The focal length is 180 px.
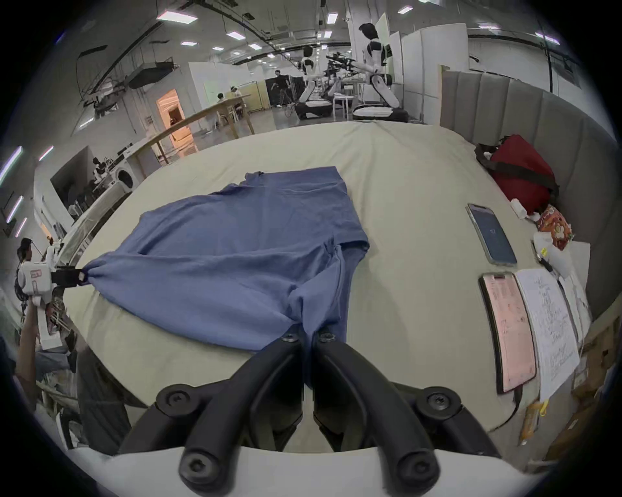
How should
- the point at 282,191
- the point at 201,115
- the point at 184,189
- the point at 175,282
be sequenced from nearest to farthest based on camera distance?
1. the point at 175,282
2. the point at 282,191
3. the point at 184,189
4. the point at 201,115

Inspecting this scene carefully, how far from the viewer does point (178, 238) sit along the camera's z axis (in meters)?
0.30

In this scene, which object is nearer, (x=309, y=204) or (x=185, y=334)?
(x=185, y=334)

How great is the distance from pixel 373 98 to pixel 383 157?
189.71 inches

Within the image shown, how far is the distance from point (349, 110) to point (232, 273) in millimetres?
3386

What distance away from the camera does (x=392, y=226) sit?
26.0 centimetres

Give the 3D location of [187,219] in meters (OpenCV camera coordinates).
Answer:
(-0.272, -0.063, 0.341)

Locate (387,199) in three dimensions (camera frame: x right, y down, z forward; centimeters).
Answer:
(13.7, -8.7, 30.4)

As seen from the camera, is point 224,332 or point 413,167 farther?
point 413,167

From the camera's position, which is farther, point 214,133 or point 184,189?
point 214,133

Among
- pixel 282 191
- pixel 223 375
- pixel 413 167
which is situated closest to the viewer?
pixel 223 375

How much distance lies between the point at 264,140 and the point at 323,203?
65.7cm

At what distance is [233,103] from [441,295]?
2.18 metres

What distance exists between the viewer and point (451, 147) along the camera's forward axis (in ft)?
1.52

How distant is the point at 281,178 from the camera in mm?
379

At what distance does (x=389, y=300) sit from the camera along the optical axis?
0.19 metres

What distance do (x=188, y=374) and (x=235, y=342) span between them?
0.09 meters

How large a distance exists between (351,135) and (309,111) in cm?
309.3

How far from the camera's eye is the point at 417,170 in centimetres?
36.6

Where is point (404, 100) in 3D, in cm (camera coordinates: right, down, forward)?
(178.0, -284.0, 246.1)

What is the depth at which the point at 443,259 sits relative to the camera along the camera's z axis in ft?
0.68

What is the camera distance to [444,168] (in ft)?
1.21

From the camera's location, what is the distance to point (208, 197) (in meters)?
0.38
